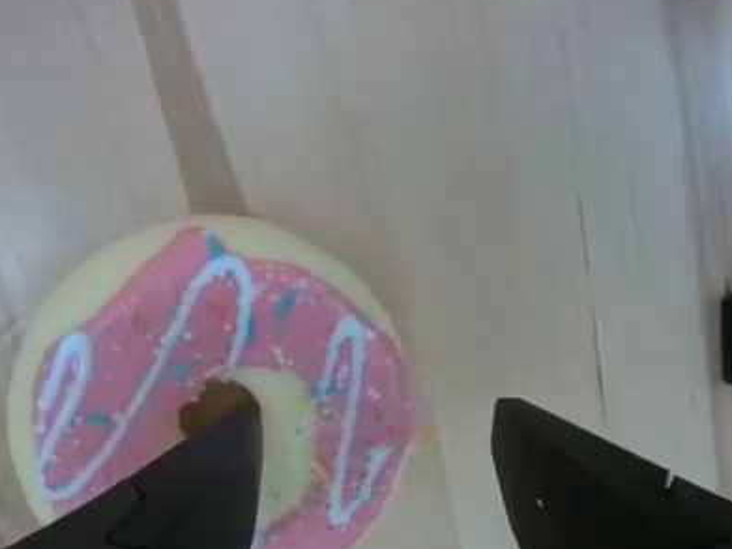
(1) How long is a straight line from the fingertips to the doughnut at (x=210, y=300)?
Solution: 3.8 cm in a straight line.
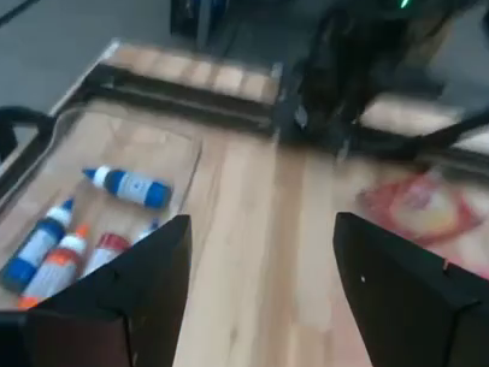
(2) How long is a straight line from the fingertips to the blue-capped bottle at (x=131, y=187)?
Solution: 40.0 cm in a straight line.
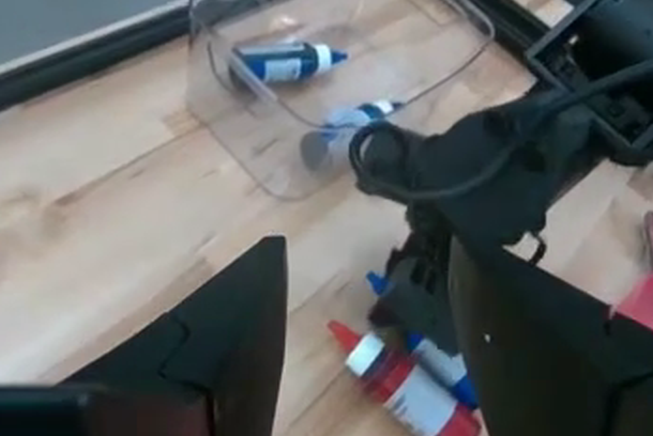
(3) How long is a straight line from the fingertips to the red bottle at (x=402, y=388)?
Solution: 33.0 cm in a straight line.
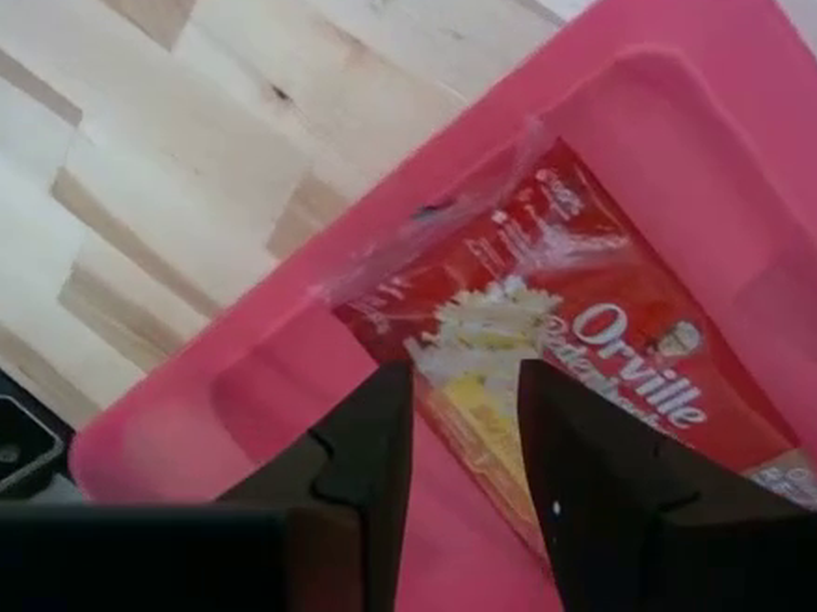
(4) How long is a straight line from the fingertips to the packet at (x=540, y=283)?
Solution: 10.0 cm in a straight line.
